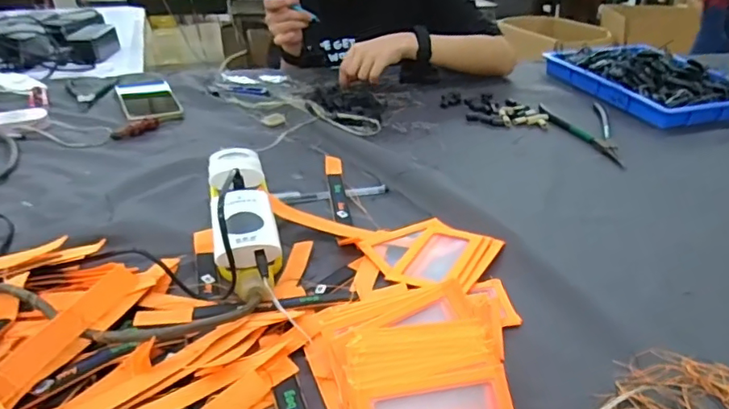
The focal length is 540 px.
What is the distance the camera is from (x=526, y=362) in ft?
1.36

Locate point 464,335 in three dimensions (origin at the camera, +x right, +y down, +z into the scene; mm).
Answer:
(75, 97, 383)

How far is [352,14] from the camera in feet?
3.73

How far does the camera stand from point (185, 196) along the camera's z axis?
0.66m

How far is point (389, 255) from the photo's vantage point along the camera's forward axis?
539mm

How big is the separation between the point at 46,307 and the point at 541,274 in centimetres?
40.9

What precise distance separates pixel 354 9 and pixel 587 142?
1.887 ft

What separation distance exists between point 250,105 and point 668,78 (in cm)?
72.9

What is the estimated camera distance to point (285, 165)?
0.73m

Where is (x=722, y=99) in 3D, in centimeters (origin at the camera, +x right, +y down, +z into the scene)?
(60.6, -17.9, 86.0)

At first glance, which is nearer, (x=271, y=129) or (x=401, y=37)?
(x=271, y=129)

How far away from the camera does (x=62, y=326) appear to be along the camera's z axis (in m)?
0.40

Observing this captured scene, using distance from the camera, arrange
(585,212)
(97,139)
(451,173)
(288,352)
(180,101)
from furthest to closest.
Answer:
(180,101)
(97,139)
(451,173)
(585,212)
(288,352)

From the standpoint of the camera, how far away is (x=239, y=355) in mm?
411

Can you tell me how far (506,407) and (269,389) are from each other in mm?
169

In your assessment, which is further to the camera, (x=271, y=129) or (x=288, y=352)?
(x=271, y=129)

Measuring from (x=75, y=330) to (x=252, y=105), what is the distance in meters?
0.55

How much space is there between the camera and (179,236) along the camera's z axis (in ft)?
1.88

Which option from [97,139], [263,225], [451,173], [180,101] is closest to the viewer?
[263,225]

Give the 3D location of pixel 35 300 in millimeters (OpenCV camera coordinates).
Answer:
(-243, 74, 431)

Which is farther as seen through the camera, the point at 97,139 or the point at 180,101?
the point at 180,101

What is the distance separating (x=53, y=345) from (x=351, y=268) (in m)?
0.24

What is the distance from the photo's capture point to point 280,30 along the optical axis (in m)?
0.99
